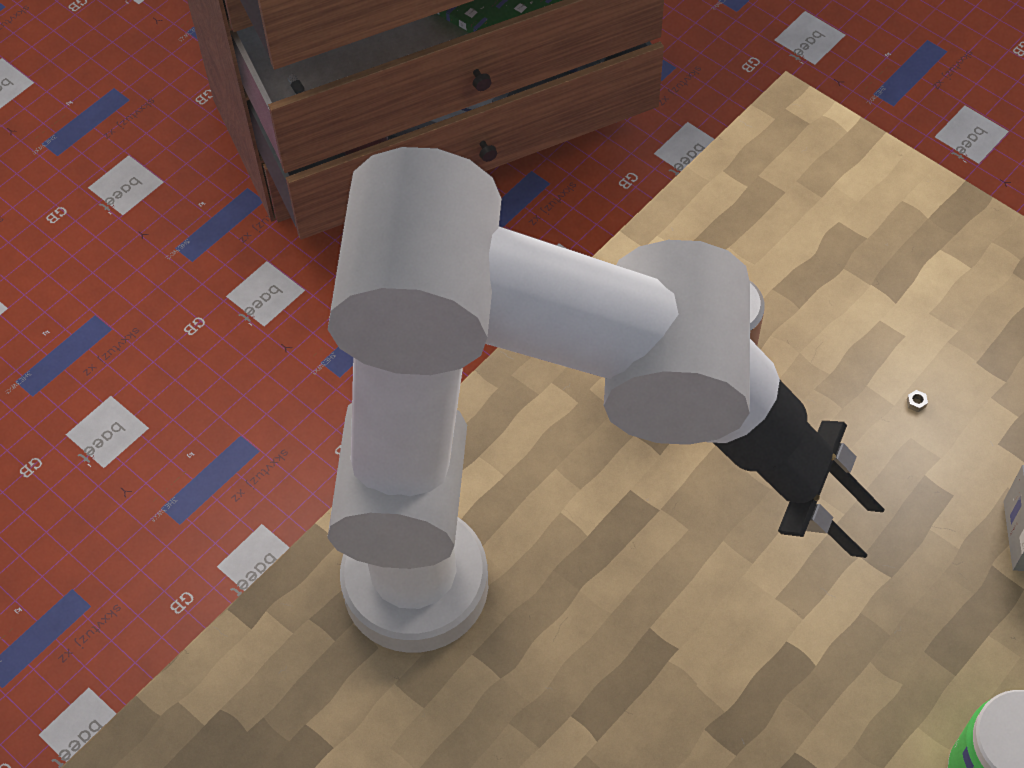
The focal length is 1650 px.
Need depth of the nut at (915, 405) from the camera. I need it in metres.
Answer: 1.48
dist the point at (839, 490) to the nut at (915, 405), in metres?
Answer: 0.11
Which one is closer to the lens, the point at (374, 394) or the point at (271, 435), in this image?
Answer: point at (374, 394)
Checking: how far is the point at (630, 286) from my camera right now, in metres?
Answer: 1.04
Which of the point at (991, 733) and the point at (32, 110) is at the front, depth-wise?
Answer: point at (991, 733)
